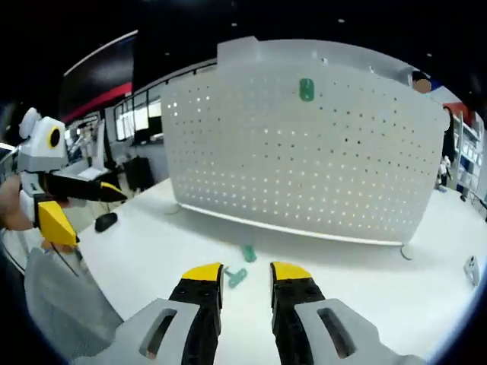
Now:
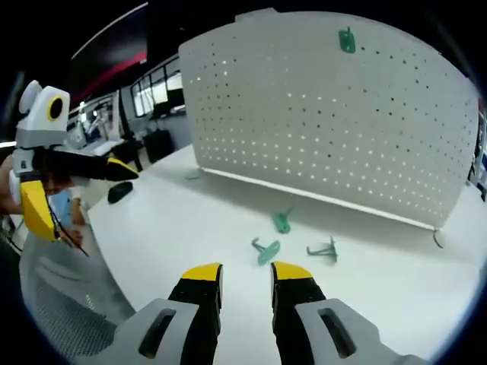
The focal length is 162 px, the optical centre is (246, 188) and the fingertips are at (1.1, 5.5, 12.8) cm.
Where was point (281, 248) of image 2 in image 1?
[248, 274]
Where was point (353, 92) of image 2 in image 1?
[314, 135]
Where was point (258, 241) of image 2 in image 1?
[228, 269]
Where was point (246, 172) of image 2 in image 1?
[218, 209]
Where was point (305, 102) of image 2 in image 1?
[271, 145]
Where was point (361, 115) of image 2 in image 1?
[321, 155]
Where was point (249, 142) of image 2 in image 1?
[221, 182]
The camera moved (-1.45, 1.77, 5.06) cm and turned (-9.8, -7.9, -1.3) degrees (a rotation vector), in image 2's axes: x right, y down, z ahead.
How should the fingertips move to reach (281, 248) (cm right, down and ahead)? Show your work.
Match in image 1: (248, 274)
Lens distortion: too large to triangulate
Depth by eye ≈ 23.1 cm
Right of the camera ≈ 5.3 cm
Down from the camera ≈ 9.3 cm
Offset = (right, down, depth) − fingertips = (5.3, 9.3, 23.1) − (1.1, 5.5, 12.8) = (4.2, 3.8, 10.3) cm
Between the fingers? no
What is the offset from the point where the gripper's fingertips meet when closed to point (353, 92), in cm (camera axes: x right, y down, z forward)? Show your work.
Match in image 1: (314, 135)
Lens distortion: too large to triangulate
Depth by eye ≈ 17.8 cm
Right of the camera ≈ 16.8 cm
Down from the camera ≈ -15.1 cm
Offset = (right, down, depth) − fingertips = (16.8, -15.1, 17.8) − (1.1, 5.5, 12.8) = (15.7, -20.6, 5.0) cm
Between the fingers? no
